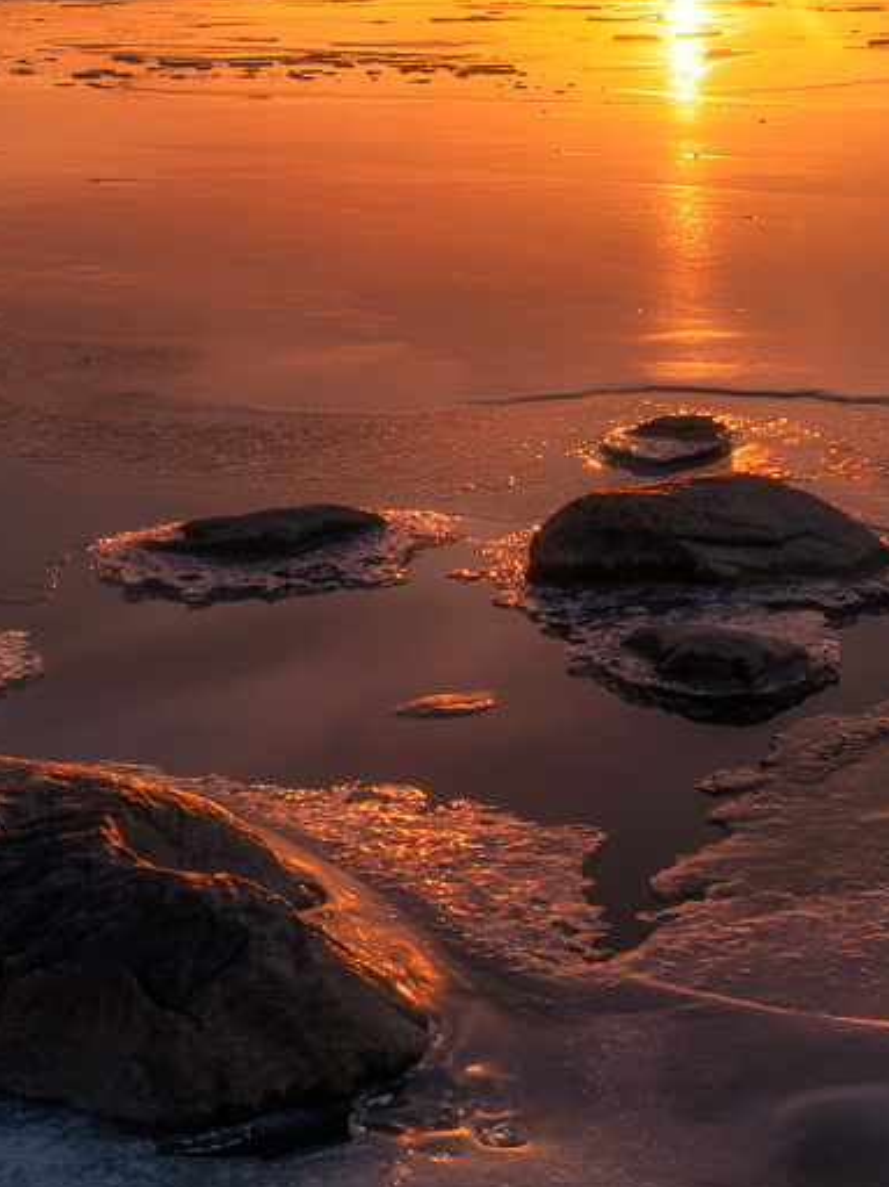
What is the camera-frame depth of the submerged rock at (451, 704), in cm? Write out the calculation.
Edges: (396, 707), (496, 704)
Real size across the view ≈ 29.8 cm
Apparent size = sqrt((496 - 396)^2 + (707 - 704)^2) = 100 px
Focal length ≈ 1870 px
Depth = focal length * real size / apparent size = 1870 * 29.8 / 100 = 557.3 cm
